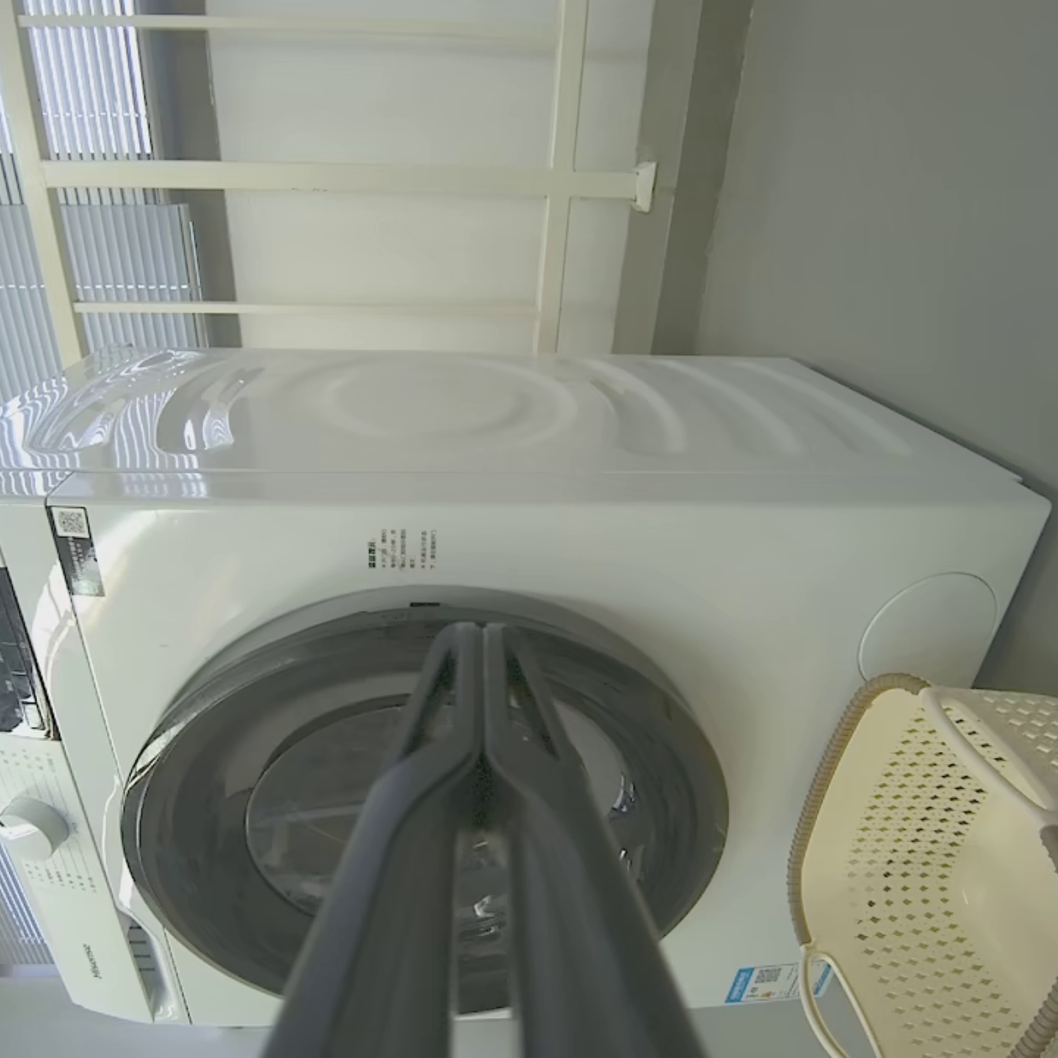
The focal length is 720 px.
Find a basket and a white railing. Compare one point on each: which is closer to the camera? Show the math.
Basket: pixel (1024, 883), depth: about 53.0 cm
White railing: pixel (44, 174), depth: about 99.3 cm
Depths: 53.0 < 99.3
Closer: basket
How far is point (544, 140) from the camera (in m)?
1.078
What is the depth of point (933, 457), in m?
0.512
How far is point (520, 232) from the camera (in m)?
1.108
